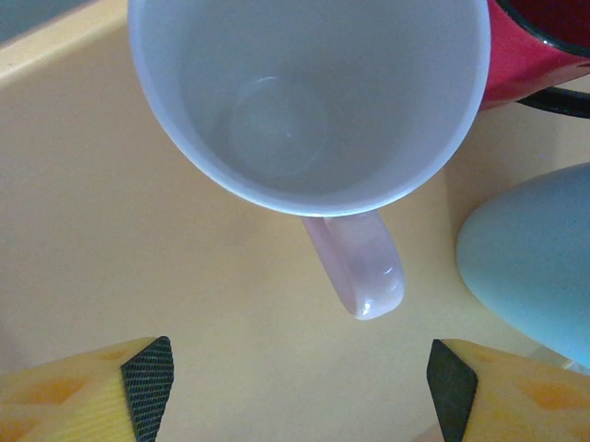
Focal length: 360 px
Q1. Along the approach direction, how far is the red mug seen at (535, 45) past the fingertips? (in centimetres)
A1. 5.3 centimetres

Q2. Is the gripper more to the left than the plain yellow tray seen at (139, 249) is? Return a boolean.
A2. false

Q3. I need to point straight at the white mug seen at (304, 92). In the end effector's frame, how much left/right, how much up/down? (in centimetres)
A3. 0.1 centimetres right; 4.2 centimetres up

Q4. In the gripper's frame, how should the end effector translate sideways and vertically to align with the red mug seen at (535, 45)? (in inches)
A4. 2.8 inches right; 2.6 inches up

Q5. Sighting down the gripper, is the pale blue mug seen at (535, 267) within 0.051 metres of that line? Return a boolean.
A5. false

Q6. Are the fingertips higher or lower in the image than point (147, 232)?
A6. lower

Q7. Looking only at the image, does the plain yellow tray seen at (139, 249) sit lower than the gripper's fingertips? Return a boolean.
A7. false

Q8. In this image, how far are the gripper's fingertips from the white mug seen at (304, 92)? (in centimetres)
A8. 12.0 centimetres

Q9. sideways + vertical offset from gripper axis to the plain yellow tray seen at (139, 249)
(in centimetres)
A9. 7.6 centimetres left; 2.2 centimetres down

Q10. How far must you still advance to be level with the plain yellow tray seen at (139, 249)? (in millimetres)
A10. 72 millimetres

